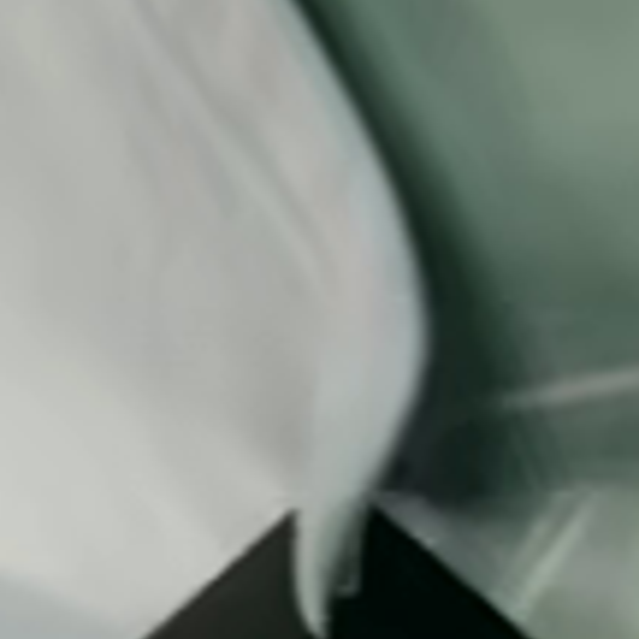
Operator: From the camera, how far is the spot at (636, 328)? Use centimeters.
Robot: Around 14.0 cm
Operator: Along the viewing direction, how far away is the spot at (535, 115)? Use centimeters.
Robot: Around 12.9 cm
Operator: Less than 7.8 cm between the lens and the spot at (494, 227)?
Robot: No
Operator: Can you tell me which is farther away, the spot at (476, 630) or the spot at (482, 26)?
Robot: The spot at (476, 630)
Operator: Work out how far the spot at (517, 2) is from the spot at (535, 115). Use centimeters.
Robot: Around 1.3 cm
Operator: Estimate depth: the spot at (517, 2). Use centimeters.
Robot: Around 12.0 cm
Operator: How far apart, point to point, are the spot at (636, 328) and the spot at (494, 227)? Use centimeters.
Robot: Around 1.8 cm
